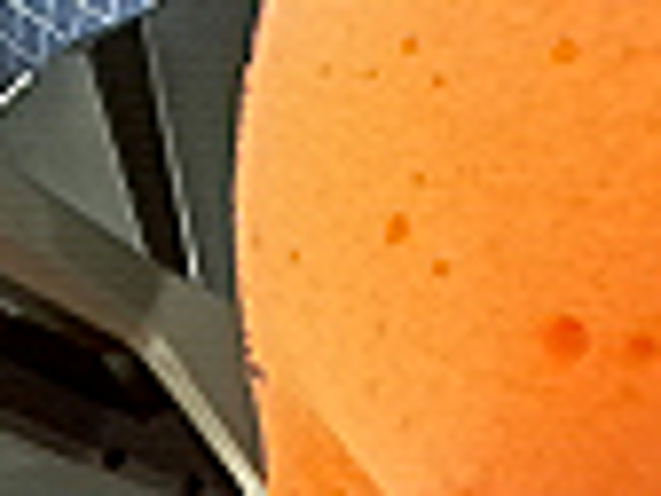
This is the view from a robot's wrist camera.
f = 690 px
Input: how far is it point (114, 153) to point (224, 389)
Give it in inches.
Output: 9.9 in
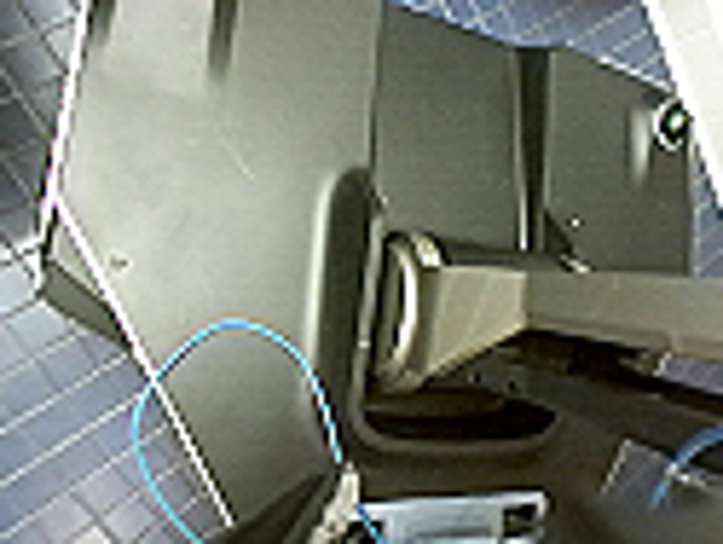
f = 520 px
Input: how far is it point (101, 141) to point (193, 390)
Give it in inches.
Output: 7.4 in
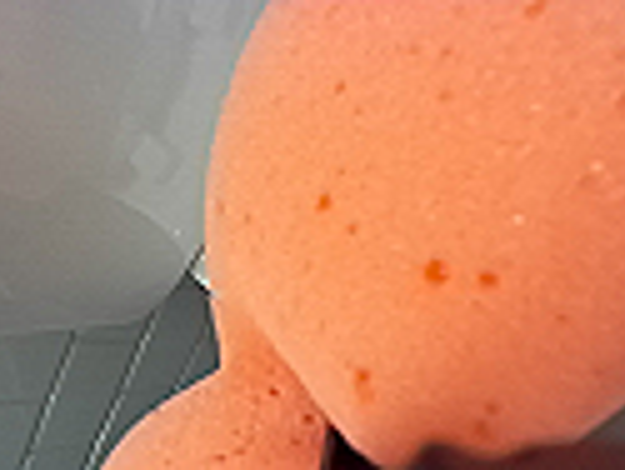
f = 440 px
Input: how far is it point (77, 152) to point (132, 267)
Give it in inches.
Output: 3.2 in
